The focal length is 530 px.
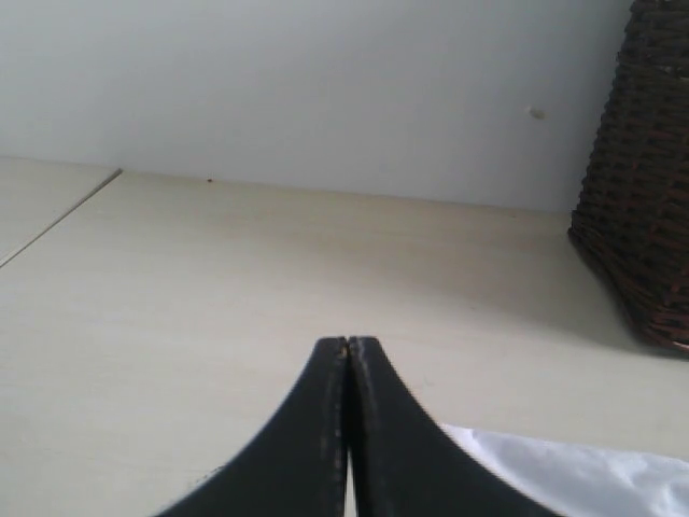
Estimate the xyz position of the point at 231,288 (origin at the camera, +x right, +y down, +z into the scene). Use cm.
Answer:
(-10.5, 5.1, 50.1)

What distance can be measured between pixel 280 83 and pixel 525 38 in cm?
28.5

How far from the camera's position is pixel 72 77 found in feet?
2.232

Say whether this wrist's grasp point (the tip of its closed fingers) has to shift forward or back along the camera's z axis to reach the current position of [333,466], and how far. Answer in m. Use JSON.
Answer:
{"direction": "back", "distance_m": 0.050}

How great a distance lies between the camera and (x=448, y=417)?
0.375 meters

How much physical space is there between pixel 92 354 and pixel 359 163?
0.394 metres

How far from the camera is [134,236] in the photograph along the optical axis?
577 millimetres

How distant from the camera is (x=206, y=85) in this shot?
2.172ft

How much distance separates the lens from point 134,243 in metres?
0.563

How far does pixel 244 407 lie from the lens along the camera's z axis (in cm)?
37.4

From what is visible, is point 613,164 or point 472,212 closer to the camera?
point 613,164

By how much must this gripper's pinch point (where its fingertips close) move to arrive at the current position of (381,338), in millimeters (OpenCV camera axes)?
(31, 56, 326)

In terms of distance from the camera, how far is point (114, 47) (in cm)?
65.4

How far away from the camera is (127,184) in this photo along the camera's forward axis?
69.5 centimetres

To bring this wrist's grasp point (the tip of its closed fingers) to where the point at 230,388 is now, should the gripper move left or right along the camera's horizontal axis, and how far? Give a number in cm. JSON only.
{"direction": "left", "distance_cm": 8.3}

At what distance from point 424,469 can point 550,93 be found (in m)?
0.621

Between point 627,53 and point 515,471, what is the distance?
40.3cm

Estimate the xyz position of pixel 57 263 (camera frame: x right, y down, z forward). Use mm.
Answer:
(-278, 28, 522)

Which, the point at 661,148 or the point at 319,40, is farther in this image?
the point at 319,40

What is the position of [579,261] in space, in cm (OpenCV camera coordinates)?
(25.8, 2.9, 58.2)

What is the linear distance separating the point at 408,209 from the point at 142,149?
0.366 m

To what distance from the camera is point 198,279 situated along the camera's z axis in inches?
20.10

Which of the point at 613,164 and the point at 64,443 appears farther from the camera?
the point at 613,164

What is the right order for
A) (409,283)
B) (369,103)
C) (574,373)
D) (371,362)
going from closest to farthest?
(371,362), (574,373), (409,283), (369,103)

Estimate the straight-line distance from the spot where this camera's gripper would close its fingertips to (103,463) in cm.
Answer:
27.9

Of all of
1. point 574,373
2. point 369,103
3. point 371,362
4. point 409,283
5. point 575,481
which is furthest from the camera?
point 369,103

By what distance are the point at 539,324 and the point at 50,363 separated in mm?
403
